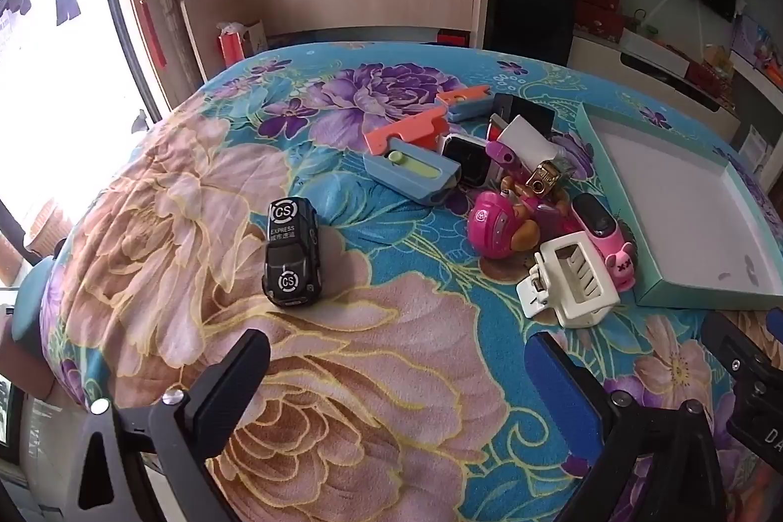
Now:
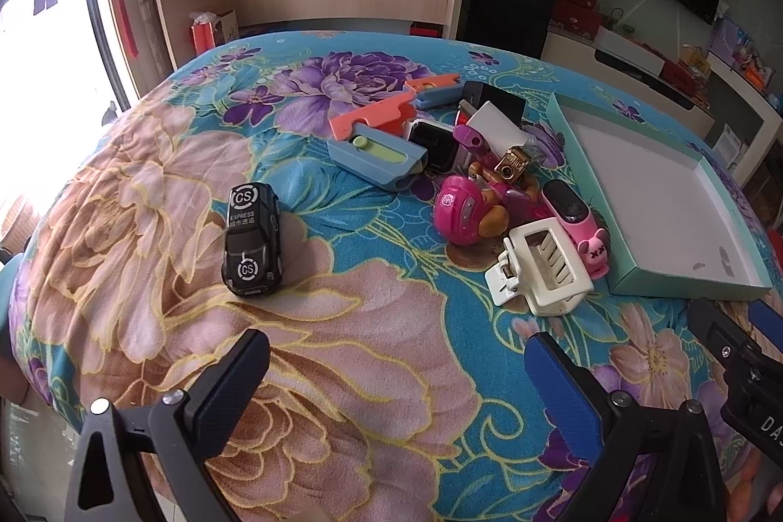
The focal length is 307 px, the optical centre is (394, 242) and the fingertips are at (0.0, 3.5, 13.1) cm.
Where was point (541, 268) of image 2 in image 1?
[570, 281]
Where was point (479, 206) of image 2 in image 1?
[512, 221]
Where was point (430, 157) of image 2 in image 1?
[464, 171]
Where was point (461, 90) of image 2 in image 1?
[491, 102]
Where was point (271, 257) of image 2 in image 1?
[311, 269]
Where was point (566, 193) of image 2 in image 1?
[595, 207]
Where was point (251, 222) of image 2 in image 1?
[292, 236]
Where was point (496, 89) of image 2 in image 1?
[525, 102]
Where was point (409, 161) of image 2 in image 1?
[443, 176]
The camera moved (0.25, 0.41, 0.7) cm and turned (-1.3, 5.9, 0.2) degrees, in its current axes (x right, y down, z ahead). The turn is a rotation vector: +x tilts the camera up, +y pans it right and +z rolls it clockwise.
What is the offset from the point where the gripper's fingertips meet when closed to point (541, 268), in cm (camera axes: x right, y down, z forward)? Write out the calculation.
Match in image 1: (570, 281)
Lens distortion: too large to triangulate
Estimated depth ≈ 15.8 cm
Right of the camera ≈ 8.2 cm
Down from the camera ≈ 1.5 cm
Offset = (right, down, depth) - fingertips = (8.2, 1.5, 15.8) - (0.0, 3.5, 13.1) = (8.2, -2.0, 2.7) cm
Would the fingertips close on that exact spot? no
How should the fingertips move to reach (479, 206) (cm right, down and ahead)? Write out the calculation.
Match in image 1: (512, 221)
Lens distortion: small
With the camera's turn undone = (512, 221) rotated by (1.3, -5.9, -0.2) degrees = (477, 214)
Shift in y = 214 - 206 = 8 px, too small to triangulate
Estimated depth ≈ 16.0 cm
Right of the camera ≈ 4.6 cm
Down from the camera ≈ -1.9 cm
Offset = (right, down, depth) - fingertips = (4.6, -1.9, 16.0) - (0.0, 3.5, 13.1) = (4.6, -5.4, 2.9) cm
Would the fingertips close on that exact spot? no
